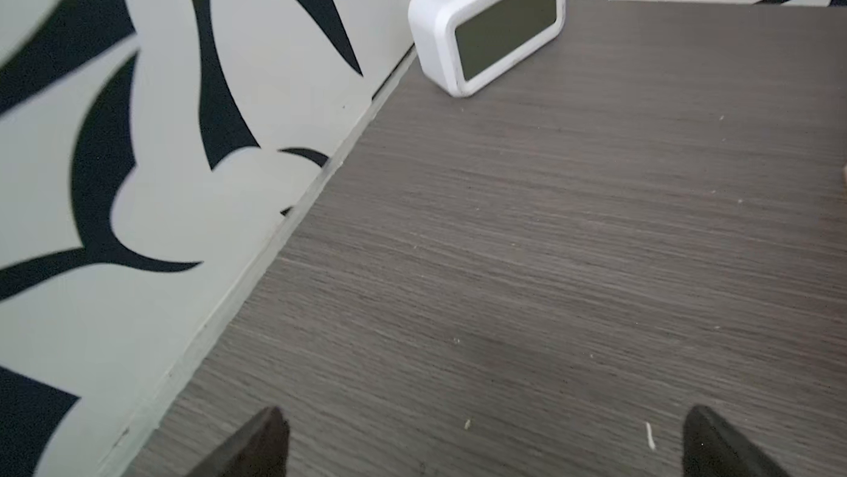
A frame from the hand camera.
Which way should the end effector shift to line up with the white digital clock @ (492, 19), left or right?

Right.

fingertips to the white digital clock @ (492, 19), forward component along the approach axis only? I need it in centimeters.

~29.0 cm.

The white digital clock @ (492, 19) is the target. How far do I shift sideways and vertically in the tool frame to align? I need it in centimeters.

Right by 1.4 cm and up by 6.2 cm.

